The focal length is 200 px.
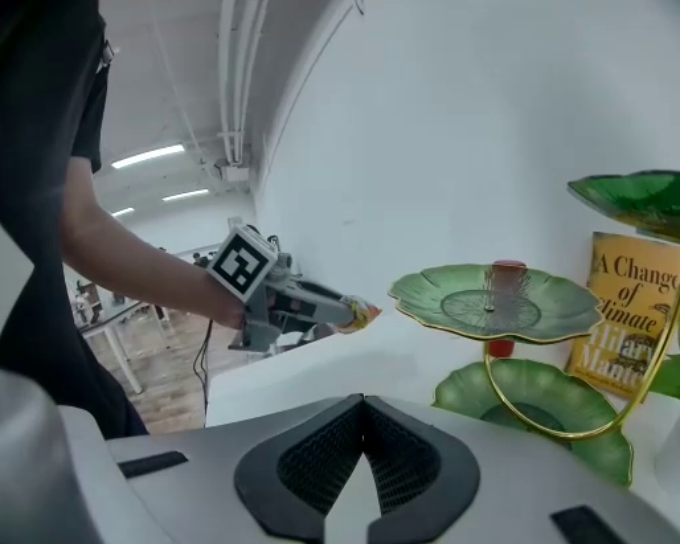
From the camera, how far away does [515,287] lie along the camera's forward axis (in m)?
0.183

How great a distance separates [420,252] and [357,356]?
37.9 centimetres

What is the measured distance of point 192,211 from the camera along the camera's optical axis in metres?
4.568

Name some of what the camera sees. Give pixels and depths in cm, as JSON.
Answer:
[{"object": "stand", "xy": [496, 305], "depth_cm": 16.8}]

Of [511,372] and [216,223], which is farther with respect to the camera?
[216,223]

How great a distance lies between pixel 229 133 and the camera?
2.508 metres

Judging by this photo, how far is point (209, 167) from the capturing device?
3700 millimetres

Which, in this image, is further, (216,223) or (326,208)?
(216,223)

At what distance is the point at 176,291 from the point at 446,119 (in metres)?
0.663

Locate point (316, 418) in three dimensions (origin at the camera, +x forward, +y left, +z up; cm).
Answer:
(7.5, 1.2, -6.4)

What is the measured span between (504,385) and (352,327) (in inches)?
9.29

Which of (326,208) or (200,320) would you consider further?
(200,320)

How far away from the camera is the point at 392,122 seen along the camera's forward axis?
0.591m

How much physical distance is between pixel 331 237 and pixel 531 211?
1.001m

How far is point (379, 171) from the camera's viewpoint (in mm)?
705

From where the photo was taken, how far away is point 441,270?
0.251m

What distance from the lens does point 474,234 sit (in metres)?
0.417

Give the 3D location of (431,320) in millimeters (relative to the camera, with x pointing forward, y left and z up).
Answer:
(134, -68, -35)
